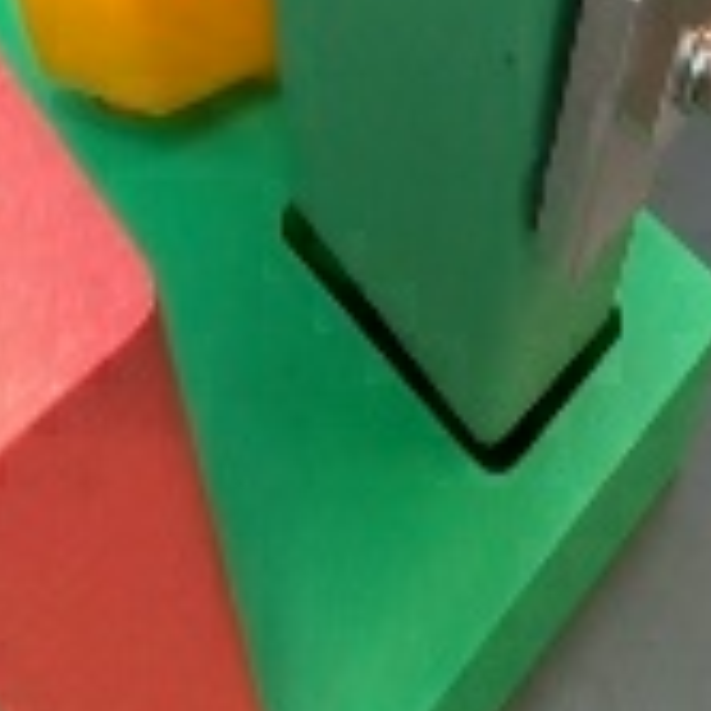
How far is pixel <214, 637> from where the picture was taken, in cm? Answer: 11.3 cm.
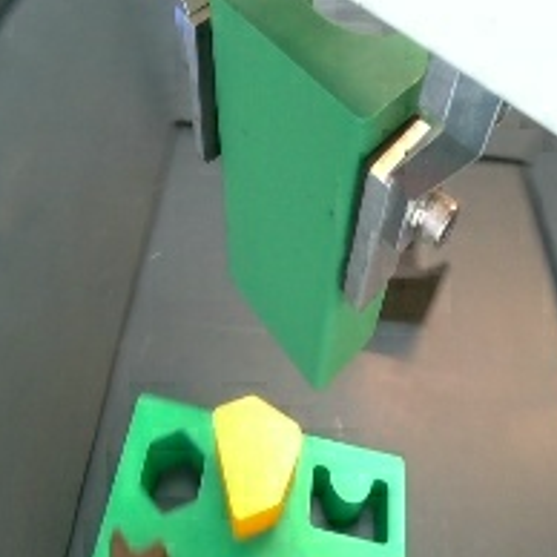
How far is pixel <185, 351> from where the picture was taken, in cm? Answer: 46.4 cm.
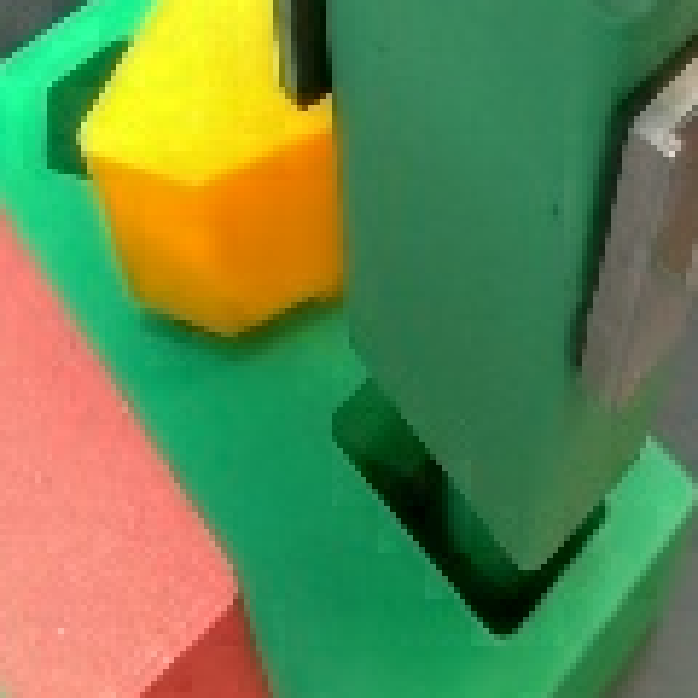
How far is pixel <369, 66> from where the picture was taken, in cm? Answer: 14.9 cm.
